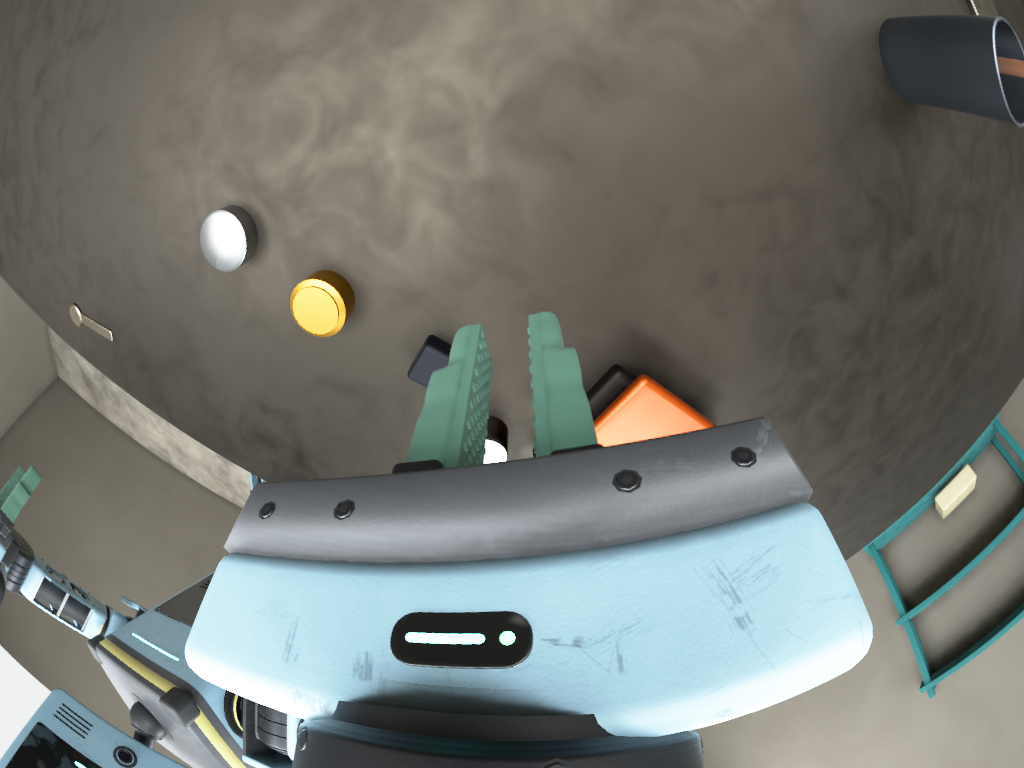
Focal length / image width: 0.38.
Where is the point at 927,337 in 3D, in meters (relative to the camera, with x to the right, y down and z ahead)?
(0.548, -0.061, 0.297)

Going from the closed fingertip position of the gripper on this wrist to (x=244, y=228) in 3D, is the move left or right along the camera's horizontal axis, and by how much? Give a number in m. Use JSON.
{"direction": "left", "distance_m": 0.214}

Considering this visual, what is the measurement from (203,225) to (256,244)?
0.178ft

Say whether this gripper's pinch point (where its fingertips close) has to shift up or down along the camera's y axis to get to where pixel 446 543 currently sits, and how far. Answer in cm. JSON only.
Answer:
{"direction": "down", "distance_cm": 4.2}

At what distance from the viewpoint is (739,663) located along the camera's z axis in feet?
0.102

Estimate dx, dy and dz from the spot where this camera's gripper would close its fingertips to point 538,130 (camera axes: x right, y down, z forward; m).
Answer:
(0.019, -0.156, 0.074)

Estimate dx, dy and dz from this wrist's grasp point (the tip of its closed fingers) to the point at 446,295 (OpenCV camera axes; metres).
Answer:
(-0.051, -0.053, 0.148)

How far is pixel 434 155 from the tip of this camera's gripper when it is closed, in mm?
174

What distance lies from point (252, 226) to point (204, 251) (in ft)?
0.174

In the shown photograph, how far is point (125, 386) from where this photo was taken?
0.359 m

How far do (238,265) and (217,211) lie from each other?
5.1cm

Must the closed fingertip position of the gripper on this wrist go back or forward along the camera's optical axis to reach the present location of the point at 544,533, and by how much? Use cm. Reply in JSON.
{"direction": "back", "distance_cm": 9.8}

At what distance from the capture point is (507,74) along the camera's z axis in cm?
20.2

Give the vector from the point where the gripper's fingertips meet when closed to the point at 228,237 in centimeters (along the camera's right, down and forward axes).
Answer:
(-23.1, -10.3, 9.0)

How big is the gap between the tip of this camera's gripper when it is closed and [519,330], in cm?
16.8

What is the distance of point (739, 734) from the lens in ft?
3.782

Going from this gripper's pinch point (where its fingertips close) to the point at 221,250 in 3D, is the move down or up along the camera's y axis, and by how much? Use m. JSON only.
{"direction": "up", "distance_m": 0.095}

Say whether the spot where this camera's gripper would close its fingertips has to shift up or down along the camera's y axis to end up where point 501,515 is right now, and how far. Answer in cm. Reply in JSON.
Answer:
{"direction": "down", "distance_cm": 3.8}

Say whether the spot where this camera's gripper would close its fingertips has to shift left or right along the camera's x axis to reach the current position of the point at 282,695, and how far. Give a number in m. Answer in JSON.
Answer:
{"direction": "left", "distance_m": 0.032}

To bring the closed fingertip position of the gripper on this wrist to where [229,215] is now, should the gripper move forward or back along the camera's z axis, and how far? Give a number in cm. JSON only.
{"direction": "forward", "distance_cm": 8.1}
